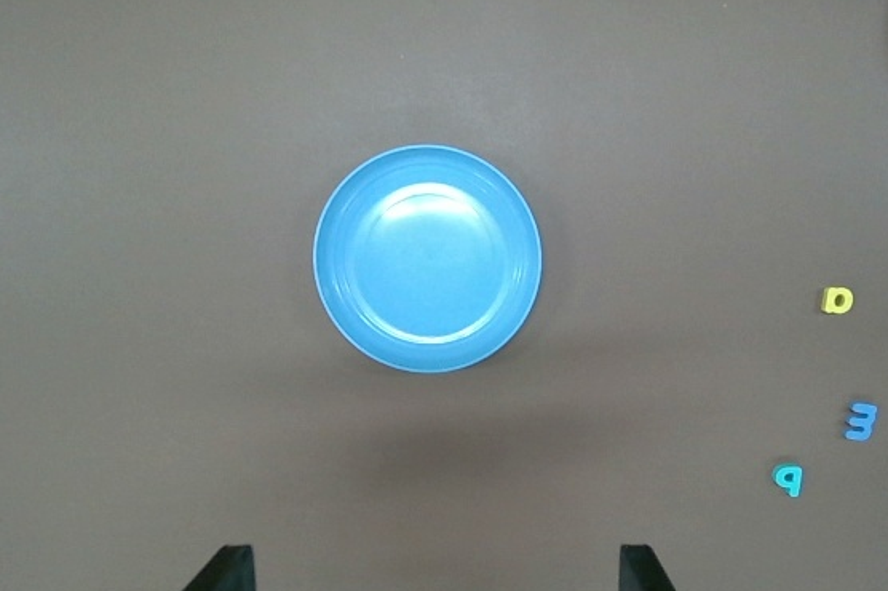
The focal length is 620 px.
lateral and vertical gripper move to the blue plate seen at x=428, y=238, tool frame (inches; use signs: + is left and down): (1.3, -4.1)
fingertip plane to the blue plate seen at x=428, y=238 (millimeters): 399
